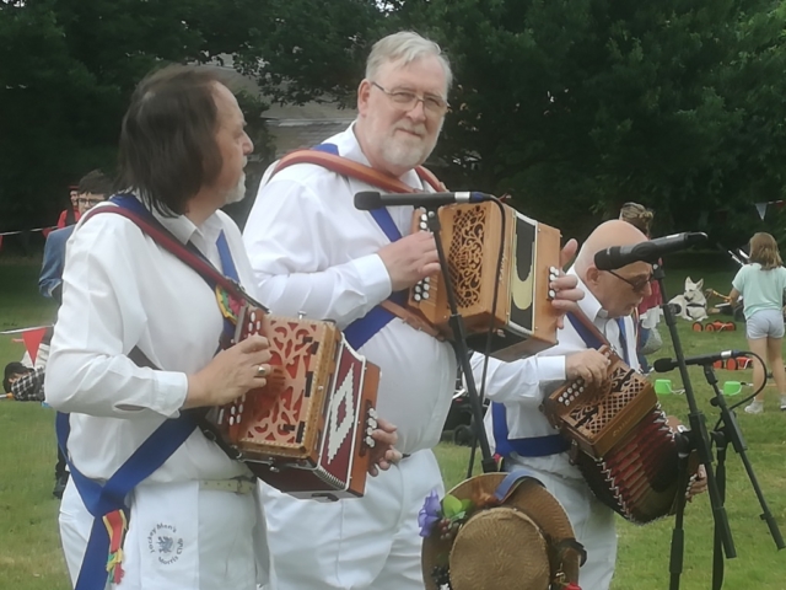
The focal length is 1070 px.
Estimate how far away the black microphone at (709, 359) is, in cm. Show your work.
Edge pixels: (653, 362), (751, 359)
Real span across the view: about 33.5 cm
Span in the image = sqrt((751 - 653)^2 + (362 - 359)^2) = 98 px
Distance = focal length * real span / span in the image = 1070 * 33.5 / 98 = 365.8 cm
